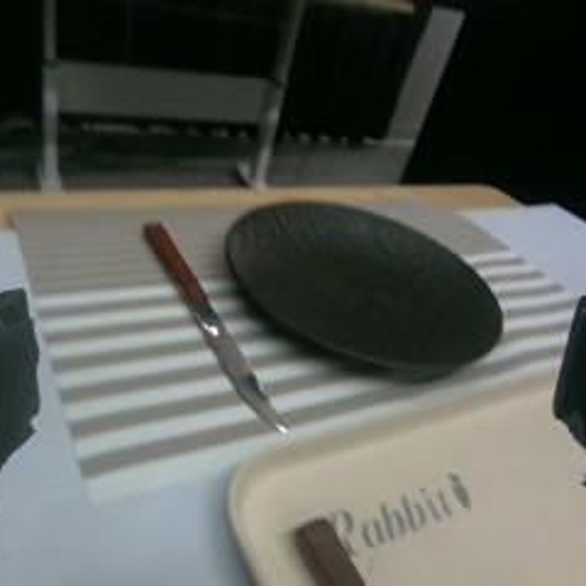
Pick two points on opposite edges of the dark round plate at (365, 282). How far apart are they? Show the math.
True span ~ 20.3 cm
Opposite edges: (228, 237), (501, 336)
Apparent span = sqrt((501 - 228)**2 + (336 - 237)**2) = 290 px
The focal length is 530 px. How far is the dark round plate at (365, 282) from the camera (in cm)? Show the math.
Depth = focal length * true span / apparent span = 530 * 20.3 / 290 = 37.1 cm
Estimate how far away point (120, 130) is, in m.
2.215
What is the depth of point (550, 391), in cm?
35.3
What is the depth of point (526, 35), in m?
1.270
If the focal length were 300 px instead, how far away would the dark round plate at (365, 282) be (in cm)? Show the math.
Depth = focal length * true span / apparent span = 300 * 20.3 / 290 = 21.0 cm
